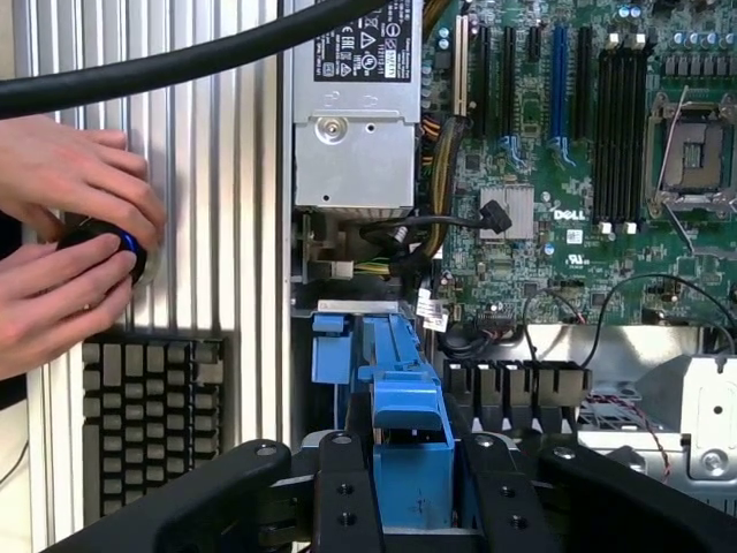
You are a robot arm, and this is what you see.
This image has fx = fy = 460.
Tell me the distance from the camera to the point at (363, 23). Approx. 23.1 centimetres.
Guess how far the point at (556, 262) is from the lens. Approx. 38.8 centimetres.
Find the depth of the blue carrier at (409, 433). Approx. 11.9 centimetres.
What's the distance to the keyboard at (150, 419) from the camera position? Approx. 39.4 centimetres.
